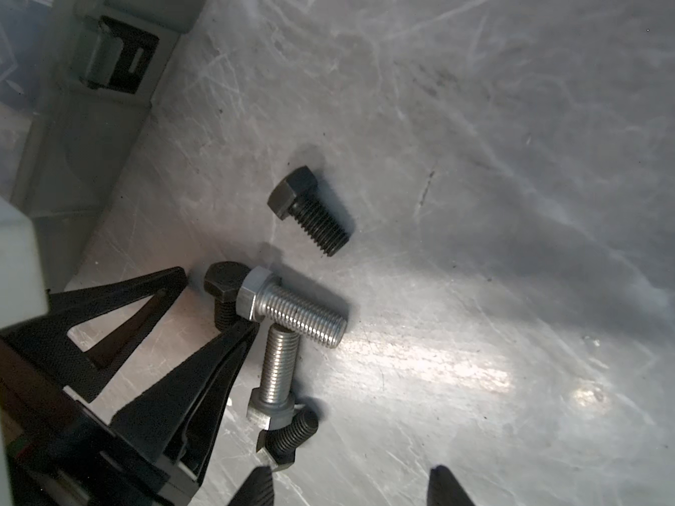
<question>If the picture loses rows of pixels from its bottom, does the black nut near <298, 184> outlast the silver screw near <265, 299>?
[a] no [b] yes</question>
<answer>[b]</answer>
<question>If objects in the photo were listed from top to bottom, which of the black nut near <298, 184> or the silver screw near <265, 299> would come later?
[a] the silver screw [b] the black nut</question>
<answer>[a]</answer>
